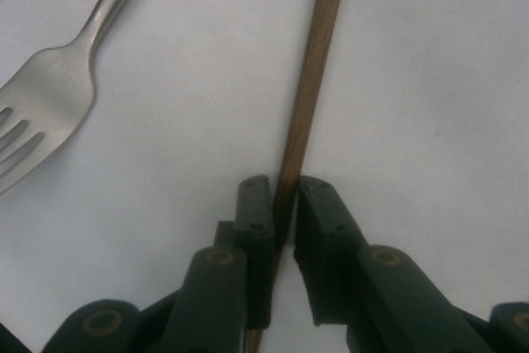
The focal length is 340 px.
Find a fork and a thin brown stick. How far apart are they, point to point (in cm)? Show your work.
Fork: pixel (28, 118), depth: about 10.2 cm
Thin brown stick: pixel (296, 143), depth: about 10.4 cm
Gap in the image plane: about 8.2 cm
Depth gap = 10.4 - 10.2 = 0.2 cm
Total distance = sqrt(gap in the image plane^2 + depth gap^2) = sqrt(8.2^2 + 0.2^2) = 8.2 cm
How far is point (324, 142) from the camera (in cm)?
10.6
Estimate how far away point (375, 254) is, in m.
0.07
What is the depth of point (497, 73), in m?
0.10
